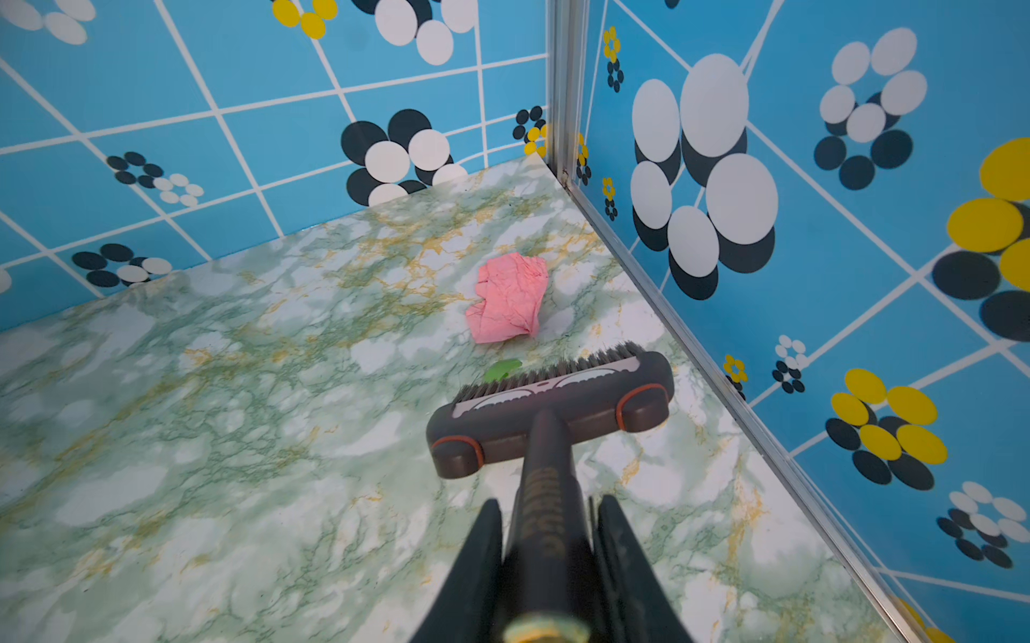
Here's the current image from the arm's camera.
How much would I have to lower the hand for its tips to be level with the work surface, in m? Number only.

0.251

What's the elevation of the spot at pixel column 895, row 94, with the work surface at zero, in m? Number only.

0.242

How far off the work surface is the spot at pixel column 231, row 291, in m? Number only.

0.000

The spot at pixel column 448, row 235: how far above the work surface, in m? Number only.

0.000

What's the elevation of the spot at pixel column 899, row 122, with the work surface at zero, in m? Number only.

0.231

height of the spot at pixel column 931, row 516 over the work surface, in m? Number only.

0.044

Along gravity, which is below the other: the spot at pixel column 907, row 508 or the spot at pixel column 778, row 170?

spot at pixel column 907, row 508

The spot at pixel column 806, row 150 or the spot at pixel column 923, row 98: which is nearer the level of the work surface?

spot at pixel column 806, row 150

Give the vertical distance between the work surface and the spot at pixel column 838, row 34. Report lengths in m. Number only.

0.254

